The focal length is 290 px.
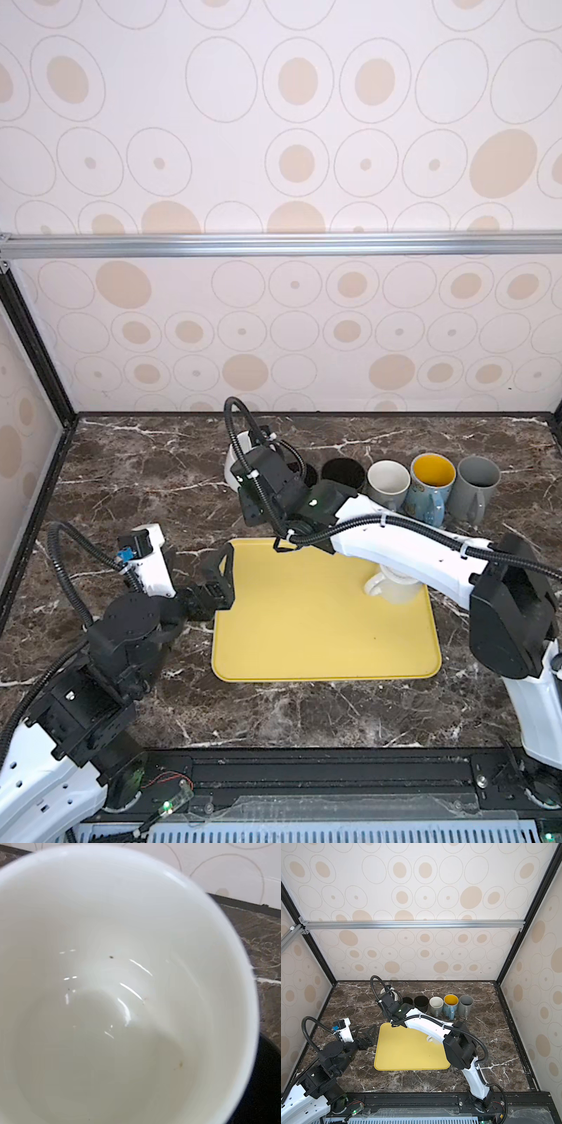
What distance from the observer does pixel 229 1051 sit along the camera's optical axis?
7.7cm

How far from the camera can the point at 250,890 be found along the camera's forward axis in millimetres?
442

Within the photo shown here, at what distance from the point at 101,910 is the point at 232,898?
1.254 ft

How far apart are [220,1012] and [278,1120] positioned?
0.152 m

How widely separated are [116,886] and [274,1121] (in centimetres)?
18.6

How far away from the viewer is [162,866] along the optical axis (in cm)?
8.6

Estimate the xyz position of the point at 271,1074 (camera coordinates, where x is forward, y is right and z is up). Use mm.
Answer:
(210, 89, -60)

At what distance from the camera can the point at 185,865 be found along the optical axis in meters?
0.435

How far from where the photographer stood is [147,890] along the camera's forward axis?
0.089 meters

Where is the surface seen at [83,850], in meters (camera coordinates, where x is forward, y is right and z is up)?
(0.084, -0.016, 0.034)

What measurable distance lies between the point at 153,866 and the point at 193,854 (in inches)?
14.38

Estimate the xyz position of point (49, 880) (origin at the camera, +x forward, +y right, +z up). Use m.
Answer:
(0.084, -0.026, 0.027)

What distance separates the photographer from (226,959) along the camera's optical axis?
8.2 centimetres

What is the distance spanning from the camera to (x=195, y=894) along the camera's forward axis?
0.085 meters

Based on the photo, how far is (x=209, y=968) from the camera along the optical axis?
88 mm

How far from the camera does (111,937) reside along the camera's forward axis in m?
0.100

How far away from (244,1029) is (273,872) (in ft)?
1.308
